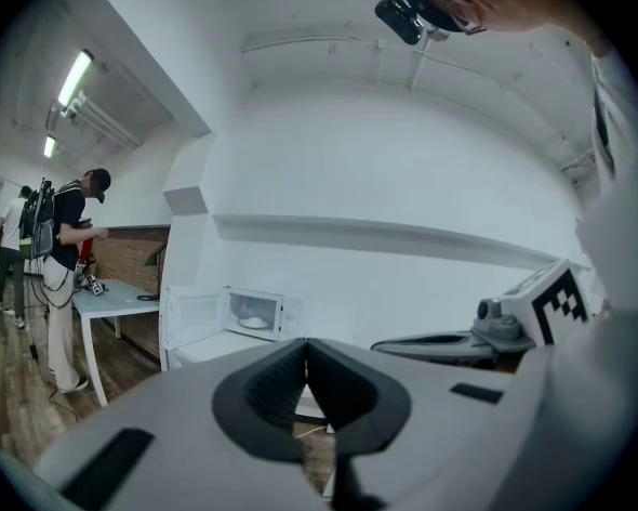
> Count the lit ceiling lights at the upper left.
Two
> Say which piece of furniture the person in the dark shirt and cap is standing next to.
The person in the dark shirt and cap is standing next to a table.
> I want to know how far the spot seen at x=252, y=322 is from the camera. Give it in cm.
80.9 cm.
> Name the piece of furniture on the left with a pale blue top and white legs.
A table
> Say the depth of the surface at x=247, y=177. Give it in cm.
104.9 cm.
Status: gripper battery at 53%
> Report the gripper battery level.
53%
